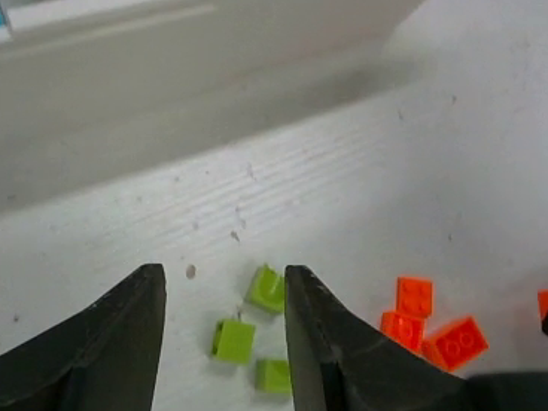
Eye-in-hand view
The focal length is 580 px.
Would the gripper fingertips be able to reach the orange lego @ (x=411, y=332) by moving at most 20cm in a straight line?
yep
The green lego @ (x=233, y=340) is the target. Which way does the orange brick @ (x=416, y=294) have to move in the image to reach it, right or left?
left
Would the fingertips overshoot the level of the orange brick @ (x=416, y=294) were the gripper moved 7cm forward along its axis?
yep
